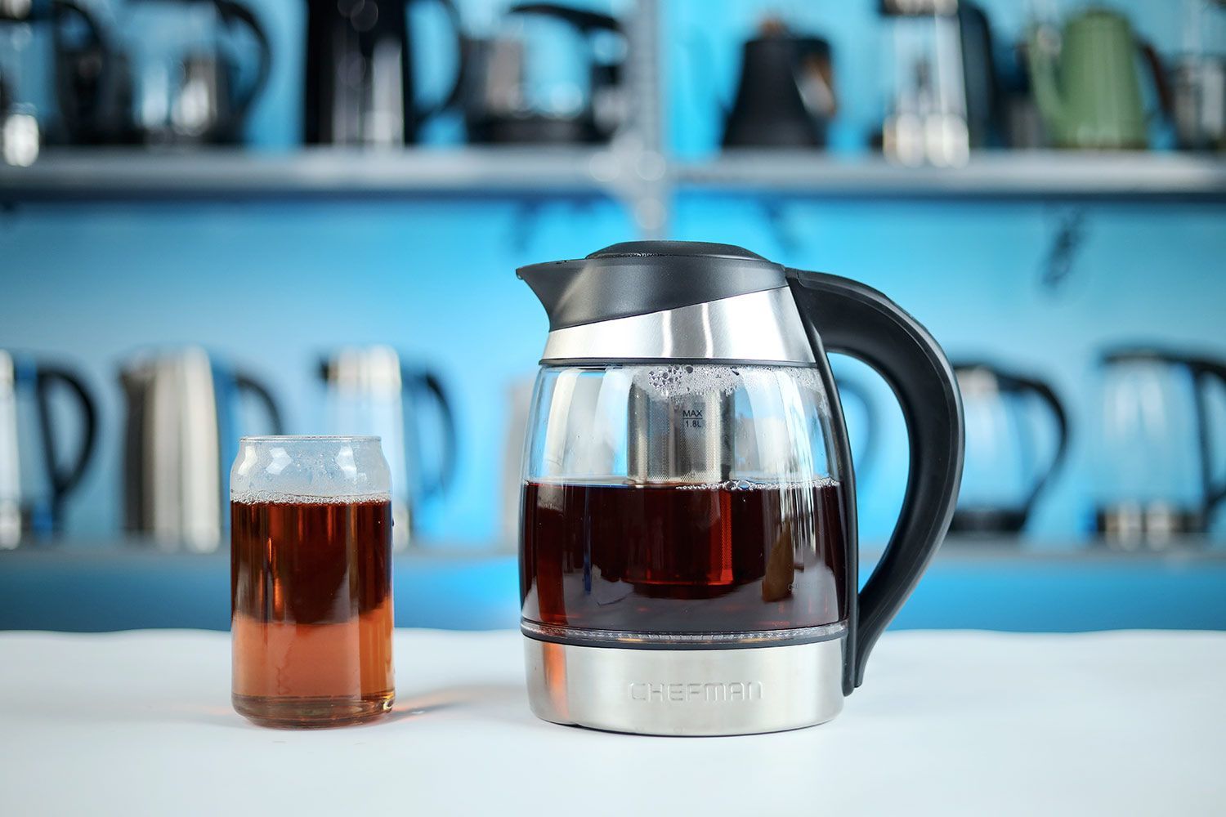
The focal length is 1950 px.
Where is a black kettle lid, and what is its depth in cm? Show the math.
Location: (647, 279)
Opposite edges: (532, 291), (780, 266)
Size in pixels = sqrt((780 - 532)^2 + (291 - 266)^2) = 249 px
Actual size: about 13.5 cm
Depth = focal length * actual size / size in pixels = 1950 * 13.5 / 249 = 105.7 cm
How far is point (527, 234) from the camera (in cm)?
243.7
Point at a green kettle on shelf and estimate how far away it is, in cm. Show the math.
Location: (1094, 82)
Opposite edges: (1073, 17), (1115, 147)
Size in pixels = sqrt((1115 - 1073)^2 + (147 - 17)^2) = 137 px
Actual size: about 15.2 cm
Depth = focal length * actual size / size in pixels = 1950 * 15.2 / 137 = 216.4 cm
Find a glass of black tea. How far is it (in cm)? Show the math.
Location: (311, 581)
Opposite edges: (309, 439), (314, 725)
Size in pixels = sqrt((314 - 309)^2 + (725 - 439)^2) = 286 px
Actual size: about 15.5 cm
Depth = focal length * actual size / size in pixels = 1950 * 15.5 / 286 = 105.7 cm
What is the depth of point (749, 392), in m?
1.07
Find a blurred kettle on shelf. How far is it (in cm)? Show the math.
Location: (183, 444)
Opposite edges: (171, 547), (195, 347)
Size in pixels = sqrt((195 - 171)^2 + (547 - 347)^2) = 201 px
Actual size: about 22.2 cm
Depth = focal length * actual size / size in pixels = 1950 * 22.2 / 201 = 215.4 cm
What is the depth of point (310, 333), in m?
2.43
